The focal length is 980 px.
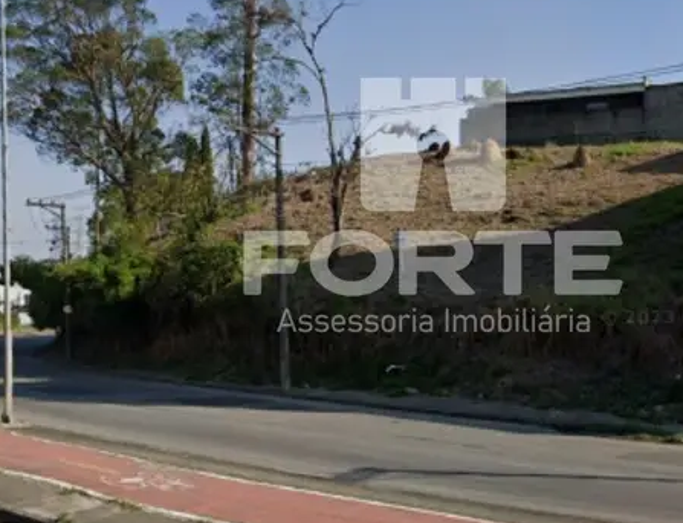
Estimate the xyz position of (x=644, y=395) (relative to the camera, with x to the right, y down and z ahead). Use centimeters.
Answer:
(670, 297, 2144)

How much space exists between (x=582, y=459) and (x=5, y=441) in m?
9.77

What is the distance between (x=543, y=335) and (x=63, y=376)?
1831 cm

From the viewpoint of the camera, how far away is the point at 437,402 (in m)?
23.7

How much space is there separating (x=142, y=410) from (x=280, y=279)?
6.21 m

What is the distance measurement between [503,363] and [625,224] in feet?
30.3

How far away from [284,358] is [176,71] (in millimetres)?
23761

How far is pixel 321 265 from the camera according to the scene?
108ft

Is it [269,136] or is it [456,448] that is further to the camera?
[269,136]

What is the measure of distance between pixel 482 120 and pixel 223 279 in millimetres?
23014

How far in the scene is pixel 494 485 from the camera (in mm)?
12918

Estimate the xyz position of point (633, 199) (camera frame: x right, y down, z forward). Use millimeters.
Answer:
(10394, -2190, 34171)

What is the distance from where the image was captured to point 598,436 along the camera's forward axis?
18.6 m

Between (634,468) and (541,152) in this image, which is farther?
(541,152)

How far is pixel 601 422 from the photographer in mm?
19675

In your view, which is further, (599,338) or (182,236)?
(182,236)

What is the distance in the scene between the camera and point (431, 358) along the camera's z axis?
26.6m

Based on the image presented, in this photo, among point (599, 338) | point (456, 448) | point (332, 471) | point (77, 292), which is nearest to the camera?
point (332, 471)

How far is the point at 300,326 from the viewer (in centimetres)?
3010

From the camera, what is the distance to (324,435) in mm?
18431

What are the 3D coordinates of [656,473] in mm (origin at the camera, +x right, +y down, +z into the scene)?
(4516, 3040, 13931)

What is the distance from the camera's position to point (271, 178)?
43304mm

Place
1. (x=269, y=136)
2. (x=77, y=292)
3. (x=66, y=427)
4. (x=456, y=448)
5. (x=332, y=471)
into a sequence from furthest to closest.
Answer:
(x=77, y=292), (x=269, y=136), (x=66, y=427), (x=456, y=448), (x=332, y=471)
